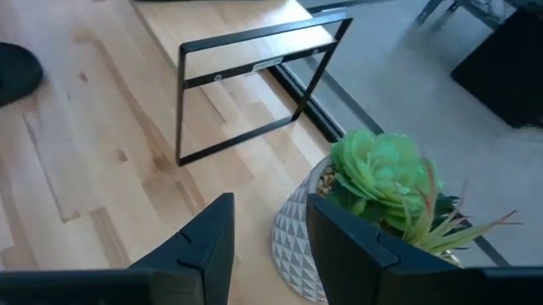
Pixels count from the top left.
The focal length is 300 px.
Along the approach direction, how far is the matte black slide sandal at [0, 68] past the fingertips, in cm? Reply in plain English.

The matte black slide sandal at [0, 68]: 29 cm.

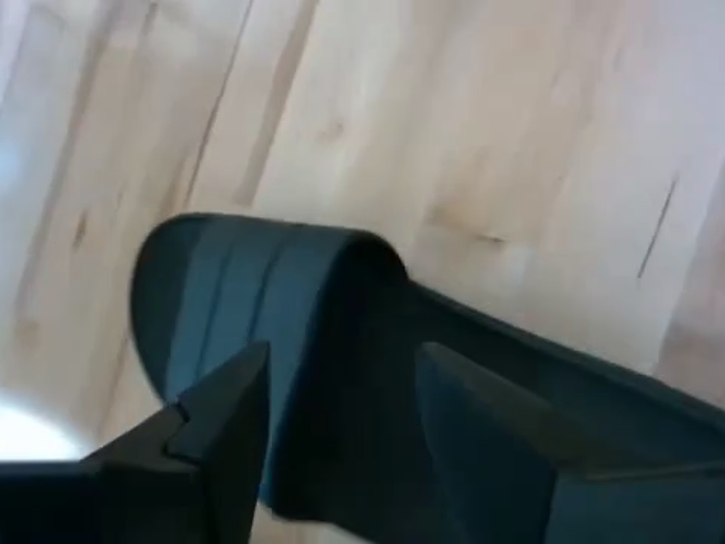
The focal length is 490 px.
Along the approach direction, how far is the black slide at [243, 280] past the fingertips, in cm? Reply in plain English.

The black slide at [243, 280]: 7 cm.

